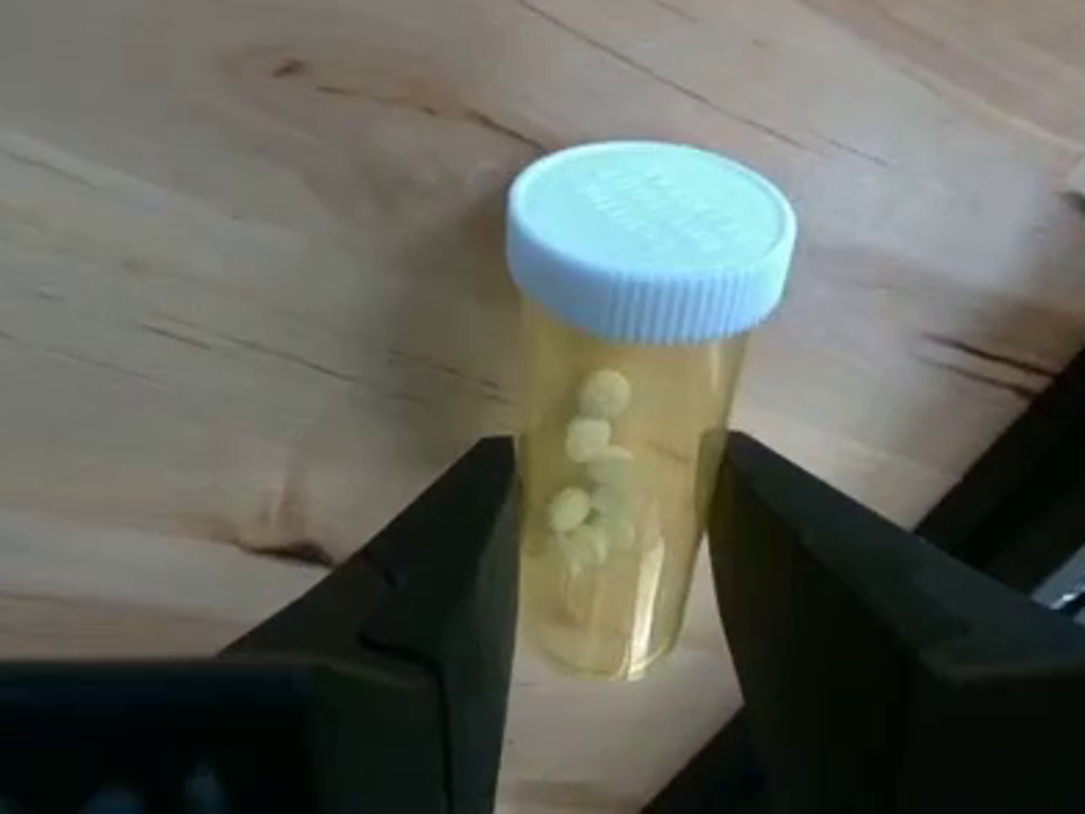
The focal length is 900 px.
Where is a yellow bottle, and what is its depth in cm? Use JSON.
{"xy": [635, 441], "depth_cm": 8.9}
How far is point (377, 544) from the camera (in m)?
0.076
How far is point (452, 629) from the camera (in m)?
0.063
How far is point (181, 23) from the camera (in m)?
0.080
